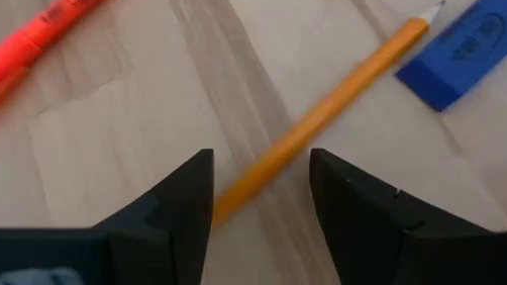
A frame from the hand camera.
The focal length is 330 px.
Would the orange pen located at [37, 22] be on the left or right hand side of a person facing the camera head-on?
Right.
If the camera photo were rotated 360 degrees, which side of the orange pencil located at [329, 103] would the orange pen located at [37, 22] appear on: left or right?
Left.
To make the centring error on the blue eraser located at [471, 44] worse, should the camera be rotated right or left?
Left.
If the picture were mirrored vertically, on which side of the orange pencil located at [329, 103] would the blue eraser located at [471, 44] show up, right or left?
Right.
